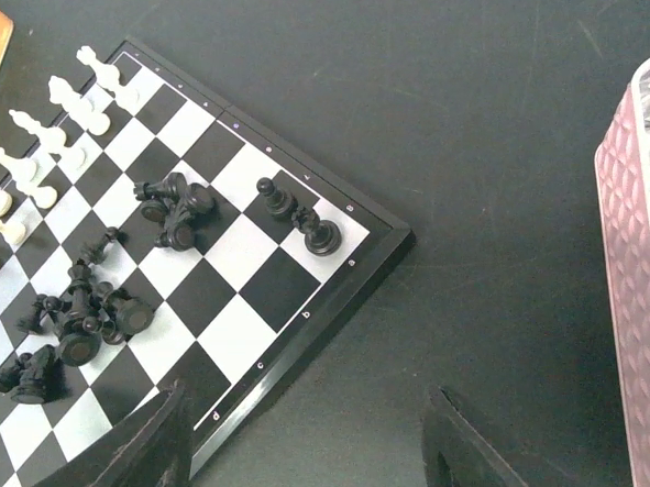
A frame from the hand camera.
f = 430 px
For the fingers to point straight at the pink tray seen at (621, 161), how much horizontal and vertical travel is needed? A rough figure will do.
To point right at the pink tray, I need to shift 11 centimetres to the right and 4 centimetres up.
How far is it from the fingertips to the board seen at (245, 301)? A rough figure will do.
The board lies roughly 12 centimetres from the fingertips.
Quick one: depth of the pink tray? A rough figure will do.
In camera coordinates, the pink tray has a depth of 15 centimetres.
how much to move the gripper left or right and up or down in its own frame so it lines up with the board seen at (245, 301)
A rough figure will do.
To center the board seen at (245, 301) on the tool axis, the gripper moves 3 centimetres to the left and 4 centimetres down.
